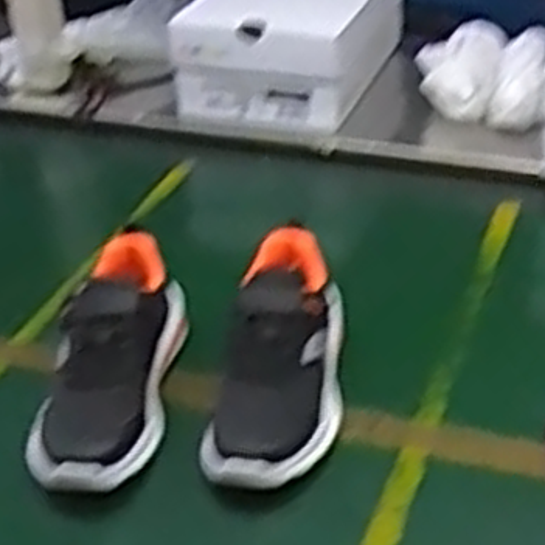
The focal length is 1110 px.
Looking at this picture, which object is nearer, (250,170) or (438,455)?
(438,455)

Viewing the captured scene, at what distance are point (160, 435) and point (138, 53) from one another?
2.226 ft

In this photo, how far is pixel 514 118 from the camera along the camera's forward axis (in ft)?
3.890

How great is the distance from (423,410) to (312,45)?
45.5cm

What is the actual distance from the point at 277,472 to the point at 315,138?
20.09 inches

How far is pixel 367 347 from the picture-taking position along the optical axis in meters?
1.292

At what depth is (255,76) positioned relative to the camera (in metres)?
1.203

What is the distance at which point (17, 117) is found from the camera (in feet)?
4.296

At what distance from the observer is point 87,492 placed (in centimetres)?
80.4

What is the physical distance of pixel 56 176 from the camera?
51.93 inches

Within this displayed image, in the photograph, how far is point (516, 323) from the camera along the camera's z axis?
981 mm

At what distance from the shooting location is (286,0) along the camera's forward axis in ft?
4.151

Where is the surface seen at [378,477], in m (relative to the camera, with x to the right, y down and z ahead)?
(0.076, 0.146, 0.811)

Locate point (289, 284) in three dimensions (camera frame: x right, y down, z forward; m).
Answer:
(0.013, 0.009, 0.838)

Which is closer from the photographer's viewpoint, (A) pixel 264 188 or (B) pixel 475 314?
(B) pixel 475 314

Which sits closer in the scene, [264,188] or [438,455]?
[438,455]

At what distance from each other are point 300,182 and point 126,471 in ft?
1.742

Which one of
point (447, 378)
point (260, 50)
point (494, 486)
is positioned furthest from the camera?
point (260, 50)

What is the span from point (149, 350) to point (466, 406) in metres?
0.245

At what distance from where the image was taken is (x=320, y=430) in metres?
0.807

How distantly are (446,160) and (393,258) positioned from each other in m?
0.131

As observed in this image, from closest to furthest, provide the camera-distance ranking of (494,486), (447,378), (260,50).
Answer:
(494,486)
(447,378)
(260,50)

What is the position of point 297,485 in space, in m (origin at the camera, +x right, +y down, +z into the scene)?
(0.019, 0.151, 0.812)
